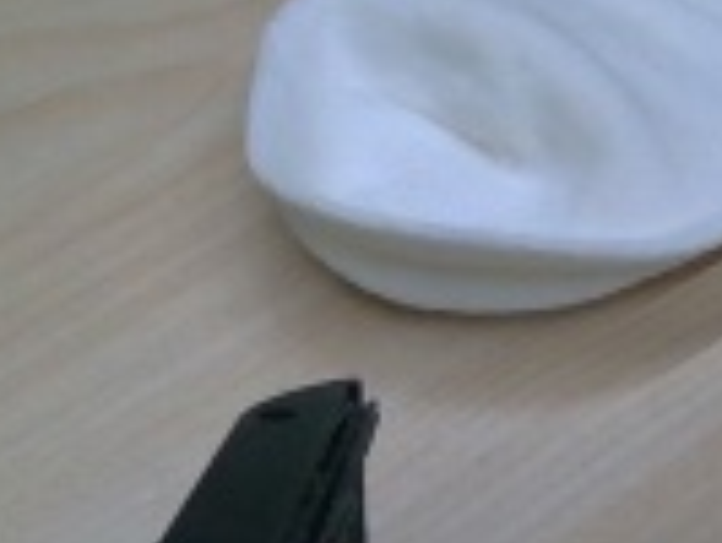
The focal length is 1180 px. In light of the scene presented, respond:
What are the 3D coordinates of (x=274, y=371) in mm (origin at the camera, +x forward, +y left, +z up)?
(174, 12, -15)

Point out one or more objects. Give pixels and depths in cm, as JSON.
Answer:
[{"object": "sock", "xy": [697, 46], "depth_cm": 20.3}]

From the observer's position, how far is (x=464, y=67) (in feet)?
0.62

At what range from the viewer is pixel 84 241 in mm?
191

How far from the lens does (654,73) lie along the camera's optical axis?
0.636 ft

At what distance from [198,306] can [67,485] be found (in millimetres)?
34

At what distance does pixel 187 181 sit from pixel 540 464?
75mm

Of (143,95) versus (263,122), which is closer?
(263,122)

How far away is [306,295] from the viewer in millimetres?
183

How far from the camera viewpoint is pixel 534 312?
180 millimetres

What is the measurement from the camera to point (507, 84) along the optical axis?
189mm

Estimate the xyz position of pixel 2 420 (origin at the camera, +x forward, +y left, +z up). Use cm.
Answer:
(17.0, 4.9, -2.1)

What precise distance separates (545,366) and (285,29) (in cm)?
6.7

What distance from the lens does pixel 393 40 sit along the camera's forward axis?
19.2cm

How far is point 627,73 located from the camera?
191 mm

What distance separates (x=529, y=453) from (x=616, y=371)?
0.02 metres

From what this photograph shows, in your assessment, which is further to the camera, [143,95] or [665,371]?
[143,95]
